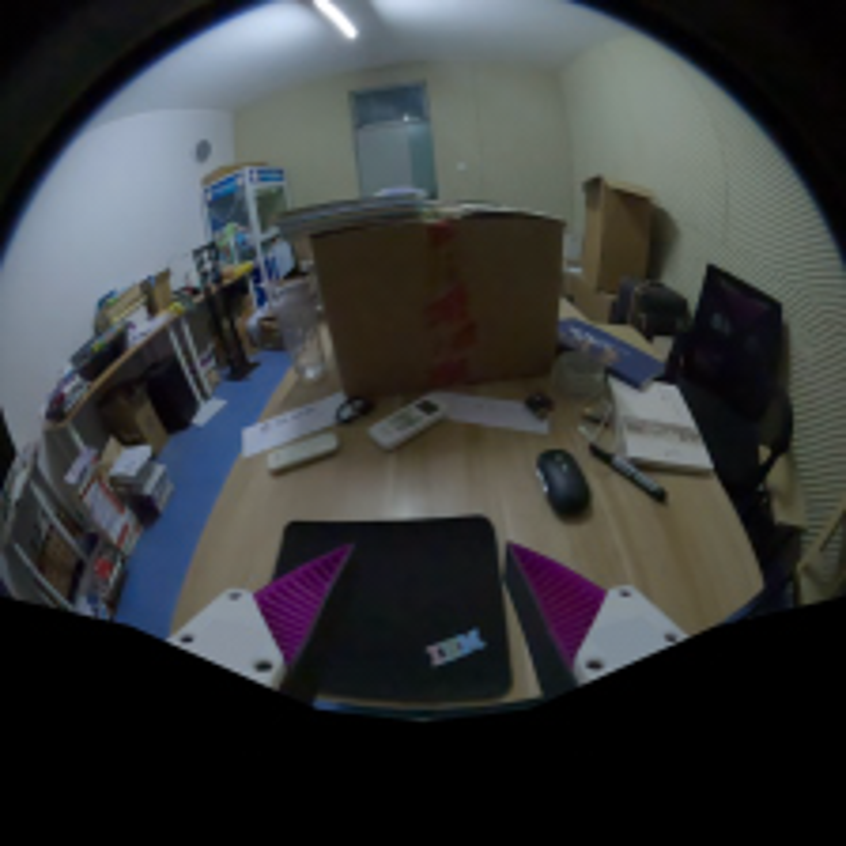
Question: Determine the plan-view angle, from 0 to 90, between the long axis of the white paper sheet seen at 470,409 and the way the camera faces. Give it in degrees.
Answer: 67°

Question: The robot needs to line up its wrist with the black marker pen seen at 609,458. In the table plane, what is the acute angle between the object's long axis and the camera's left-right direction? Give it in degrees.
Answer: 55°

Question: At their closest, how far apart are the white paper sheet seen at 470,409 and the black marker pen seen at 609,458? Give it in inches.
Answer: 3.1 inches

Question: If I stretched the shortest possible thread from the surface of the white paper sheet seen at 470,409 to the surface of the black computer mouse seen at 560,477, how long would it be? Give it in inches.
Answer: 3.4 inches

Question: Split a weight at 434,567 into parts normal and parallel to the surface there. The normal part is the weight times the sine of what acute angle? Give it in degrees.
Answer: 88°

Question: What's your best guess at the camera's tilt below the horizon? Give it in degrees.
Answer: 38°

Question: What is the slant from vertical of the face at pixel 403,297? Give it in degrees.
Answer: 0°

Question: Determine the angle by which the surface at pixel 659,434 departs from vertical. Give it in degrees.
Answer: 89°

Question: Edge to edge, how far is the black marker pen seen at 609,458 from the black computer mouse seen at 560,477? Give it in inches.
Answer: 2.4 inches

